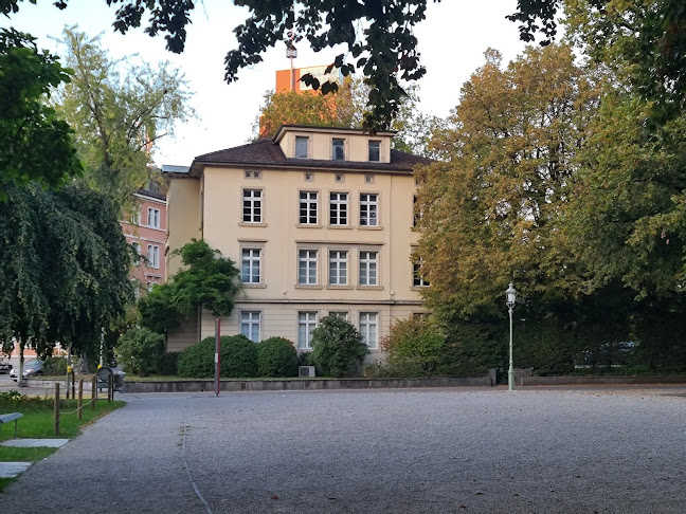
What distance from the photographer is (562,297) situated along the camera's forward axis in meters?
41.3

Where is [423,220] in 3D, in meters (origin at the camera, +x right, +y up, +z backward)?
(3.68, 1.66, -45.59)

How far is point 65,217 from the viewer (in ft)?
82.2

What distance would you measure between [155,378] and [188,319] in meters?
6.31

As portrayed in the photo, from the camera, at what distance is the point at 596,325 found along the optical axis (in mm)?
44719

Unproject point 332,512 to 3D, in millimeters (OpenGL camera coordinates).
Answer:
(-92, -2336, -9156)

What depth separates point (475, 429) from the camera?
18.5 metres

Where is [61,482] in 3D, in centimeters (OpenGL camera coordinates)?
(-317, -255, -1130)

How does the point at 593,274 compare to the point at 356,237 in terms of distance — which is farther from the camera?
the point at 356,237

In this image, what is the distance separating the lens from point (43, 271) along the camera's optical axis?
2472 centimetres

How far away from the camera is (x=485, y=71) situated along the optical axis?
141 ft

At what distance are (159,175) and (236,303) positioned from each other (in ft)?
23.7

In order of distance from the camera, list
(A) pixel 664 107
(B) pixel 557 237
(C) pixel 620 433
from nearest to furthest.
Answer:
(A) pixel 664 107
(C) pixel 620 433
(B) pixel 557 237

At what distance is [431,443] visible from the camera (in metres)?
15.8

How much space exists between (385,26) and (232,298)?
38757mm

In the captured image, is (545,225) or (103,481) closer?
(103,481)

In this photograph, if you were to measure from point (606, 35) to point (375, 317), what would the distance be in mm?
27557

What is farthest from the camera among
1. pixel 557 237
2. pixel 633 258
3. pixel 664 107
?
pixel 557 237

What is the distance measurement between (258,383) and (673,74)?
30.8m

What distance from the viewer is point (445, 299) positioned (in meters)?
43.2

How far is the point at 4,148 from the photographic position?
11102mm

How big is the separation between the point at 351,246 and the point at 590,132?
15.8m

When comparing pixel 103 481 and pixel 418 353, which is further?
pixel 418 353
